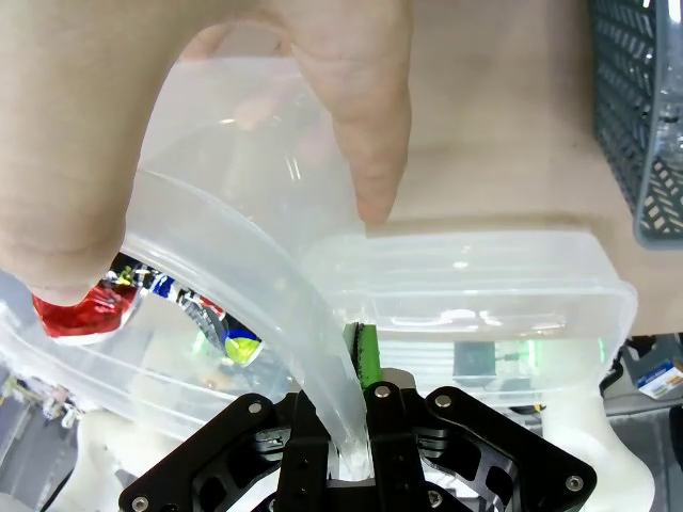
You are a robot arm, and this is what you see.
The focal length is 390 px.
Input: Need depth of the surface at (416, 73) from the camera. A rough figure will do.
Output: Roughly 28 centimetres from the viewpoint.
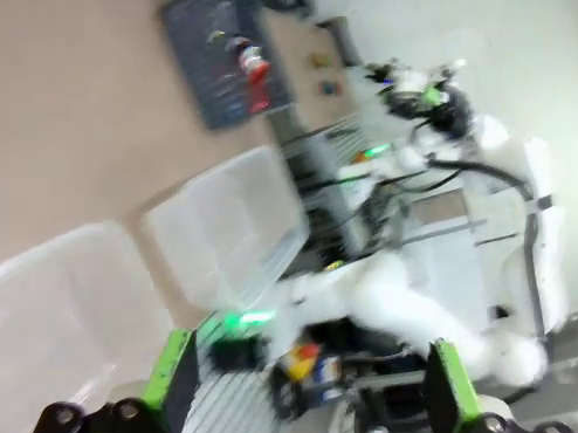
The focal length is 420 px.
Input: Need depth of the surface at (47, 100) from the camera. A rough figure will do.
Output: Roughly 50 centimetres from the viewpoint.
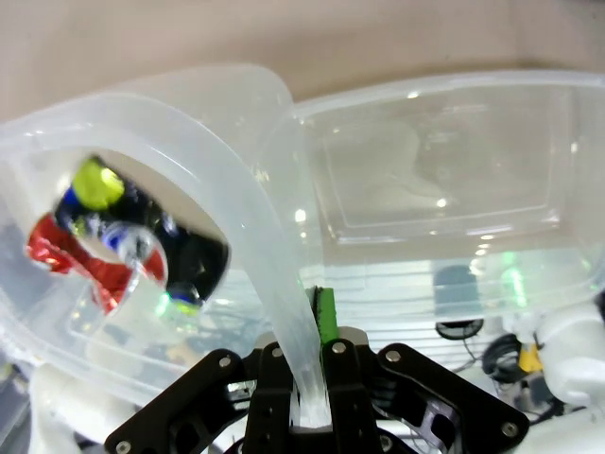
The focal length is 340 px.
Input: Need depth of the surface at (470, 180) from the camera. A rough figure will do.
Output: Roughly 31 centimetres from the viewpoint.
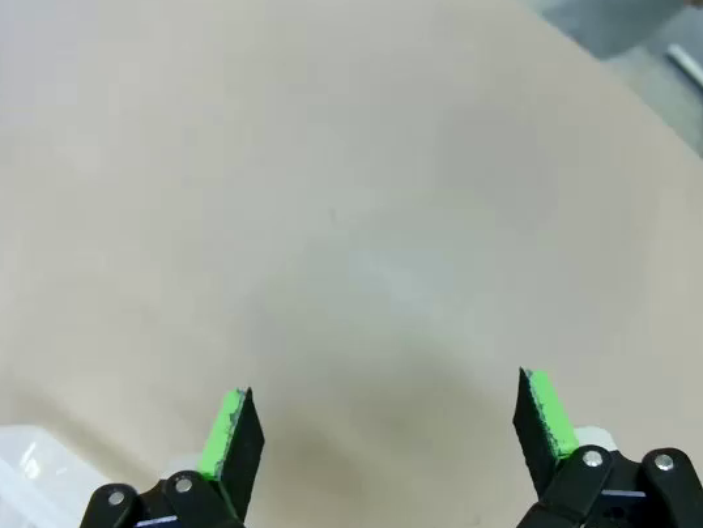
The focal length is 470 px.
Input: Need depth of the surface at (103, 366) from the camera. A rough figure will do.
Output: Roughly 23 centimetres from the viewpoint.
